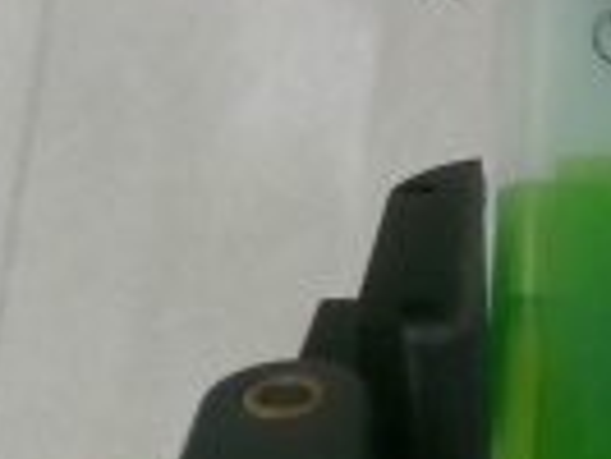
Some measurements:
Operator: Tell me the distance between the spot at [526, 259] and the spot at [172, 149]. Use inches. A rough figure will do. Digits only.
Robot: 3
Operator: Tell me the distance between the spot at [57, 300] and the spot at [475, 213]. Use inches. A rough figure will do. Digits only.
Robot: 3
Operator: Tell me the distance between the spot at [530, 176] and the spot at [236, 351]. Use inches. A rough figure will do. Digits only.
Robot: 3
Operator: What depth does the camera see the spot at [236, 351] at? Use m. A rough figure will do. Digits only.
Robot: 0.15
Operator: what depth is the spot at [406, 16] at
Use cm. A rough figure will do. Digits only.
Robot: 16
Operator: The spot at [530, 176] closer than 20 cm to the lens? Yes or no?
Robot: yes
